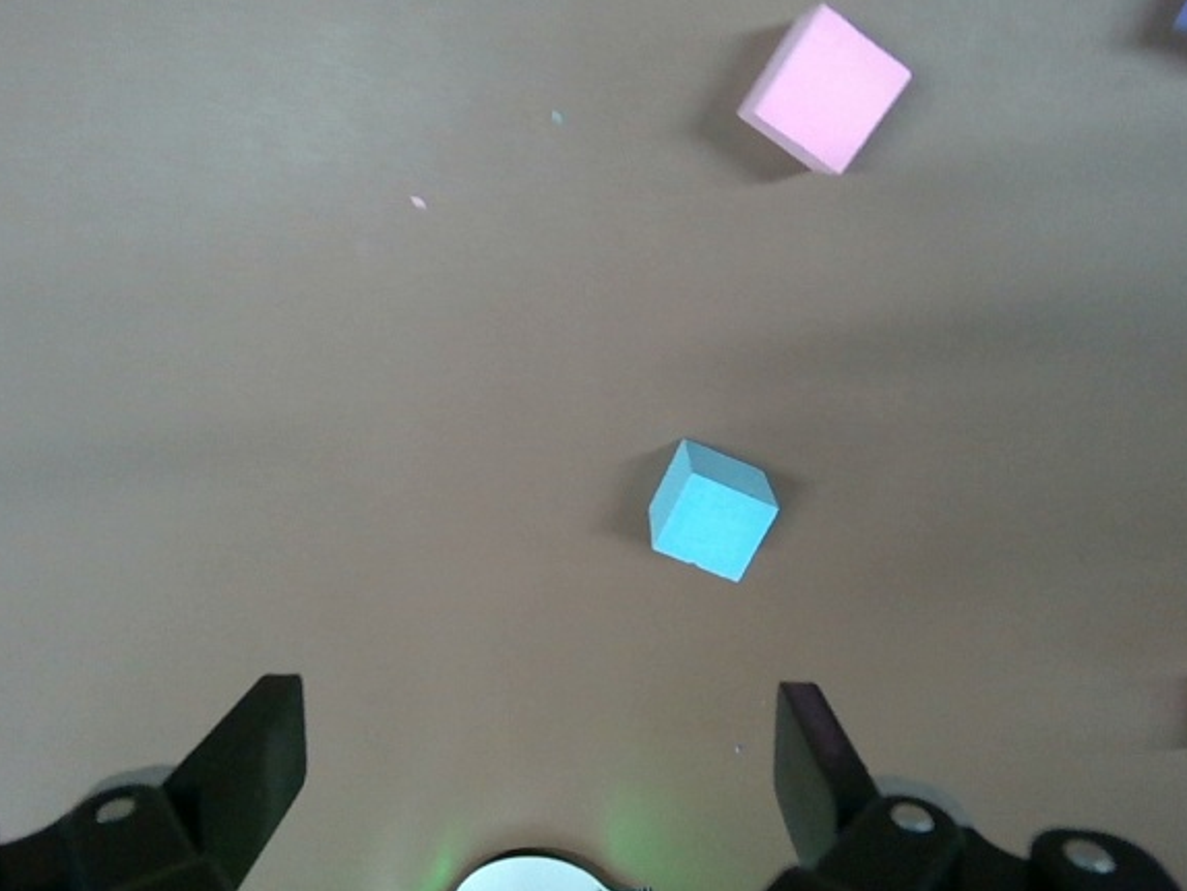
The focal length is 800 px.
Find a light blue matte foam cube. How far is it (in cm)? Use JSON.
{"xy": [712, 509], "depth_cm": 50.2}
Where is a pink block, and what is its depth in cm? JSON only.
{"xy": [826, 89], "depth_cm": 41.6}
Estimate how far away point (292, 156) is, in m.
0.488
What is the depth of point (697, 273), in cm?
51.0
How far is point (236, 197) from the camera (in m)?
0.497
